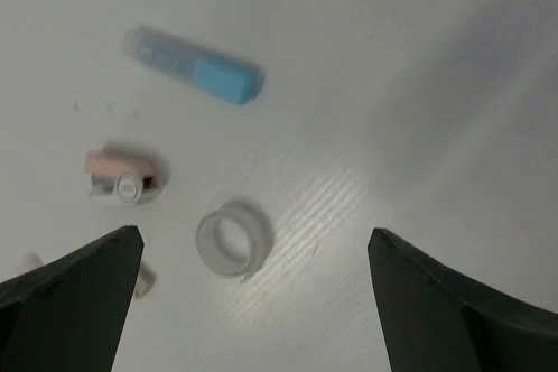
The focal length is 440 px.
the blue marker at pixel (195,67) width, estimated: 1.1 in
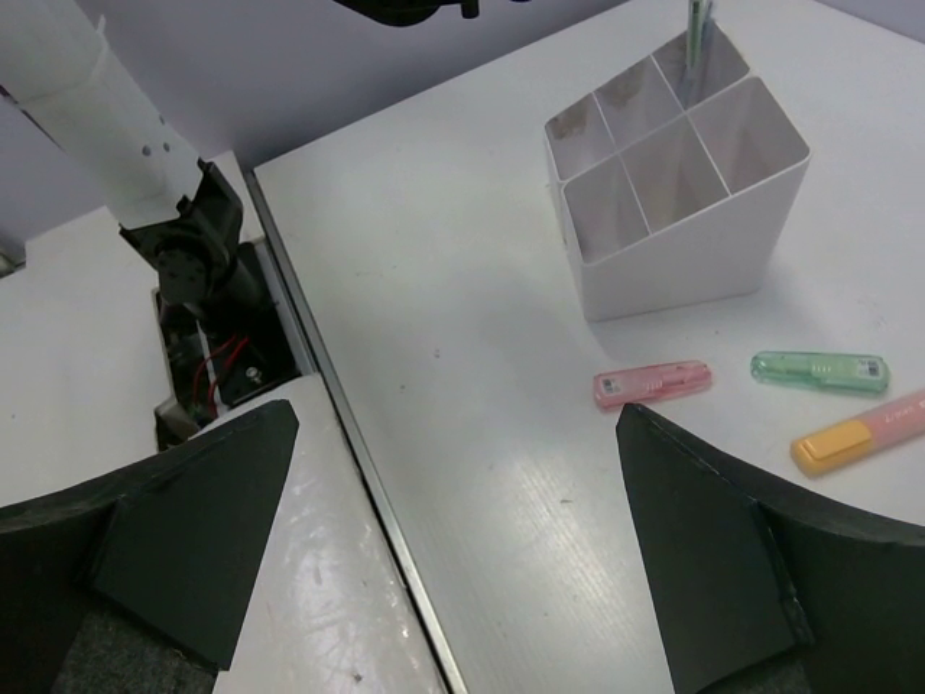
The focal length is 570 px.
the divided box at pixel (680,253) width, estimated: 7.3 in
